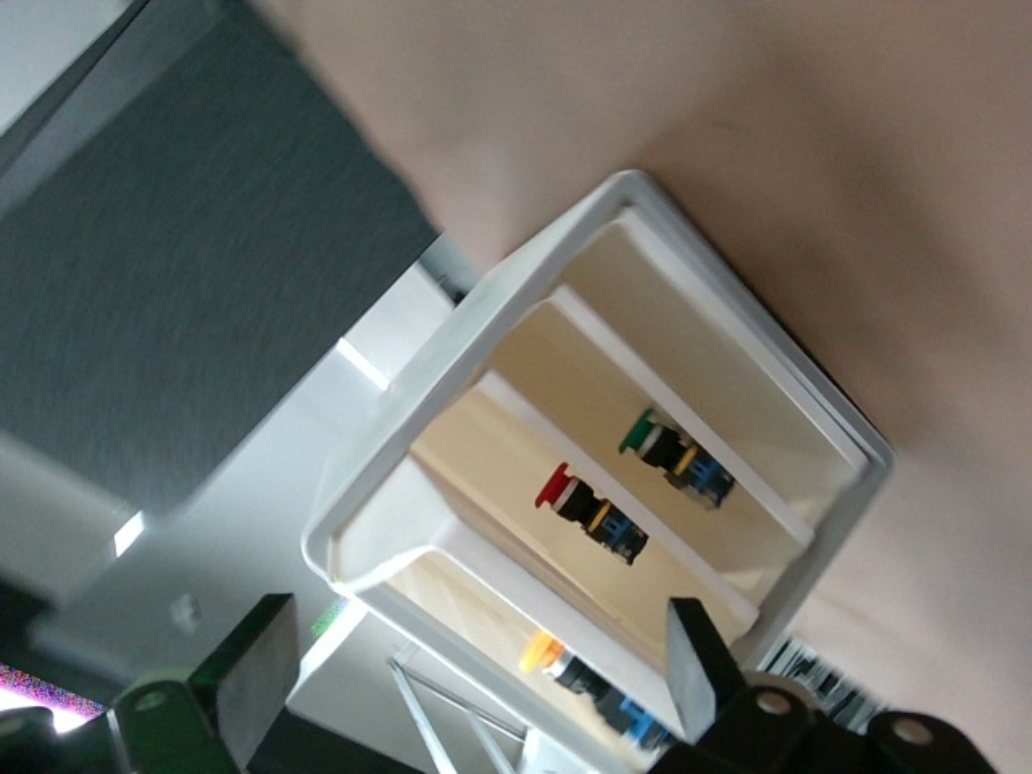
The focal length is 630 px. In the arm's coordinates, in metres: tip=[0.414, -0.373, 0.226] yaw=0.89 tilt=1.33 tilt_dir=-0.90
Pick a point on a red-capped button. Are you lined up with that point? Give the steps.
Red-capped button: pixel (590, 513)
Where the gripper would land, going straight down: (947, 57)
Offset right in the picture ≈ 0.015 m, after correcting for the viewing angle (in raw pixels, the point is left of the landing spot)
Offset up in the picture ≈ -0.253 m
Picture right, in the arm's axes = (cos(yaw), sin(yaw)) = (cos(0.89), sin(0.89)) = (0.629, 0.777)
Picture up, in the arm's axes = (-sin(yaw), cos(yaw)) = (-0.777, 0.629)
Move = offset right · picture right + offset up · picture up = 0.015 · (0.629, 0.777) + (-0.253) · (-0.777, 0.629) = (0.206, -0.147) m
New position = tip + move = (0.414, -0.373) + (0.206, -0.147) = (0.620, -0.520) m
Distance to move = √(0.206² + (-0.147)²) = 0.253 m
Lined up (within 0.02 m)? 0.253 ≥ 0.02, so no
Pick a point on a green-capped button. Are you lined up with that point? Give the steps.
Green-capped button: pixel (674, 455)
Where the gripper would land, going straight down: (947, 57)
Offset right in the picture ≈ 0.034 m, after correcting for the viewing angle (in raw pixels, the point is left of the landing spot)
Offset up in the picture ≈ -0.248 m
Picture right, in the arm's axes = (cos(yaw), sin(yaw)) = (cos(0.89), sin(0.89)) = (0.629, 0.777)
Picture up, in the arm's axes = (-sin(yaw), cos(yaw)) = (-0.777, 0.629)
Move = offset right · picture right + offset up · picture up = 0.034 · (0.629, 0.777) + (-0.248) · (-0.777, 0.629) = (0.214, -0.130) m
New position = tip + move = (0.414, -0.373) + (0.214, -0.130) = (0.628, -0.503) m
Distance to move = √(0.214² + (-0.130)²) = 0.250 m
Lined up (within 0.02 m)? 0.250 ≥ 0.02, so no
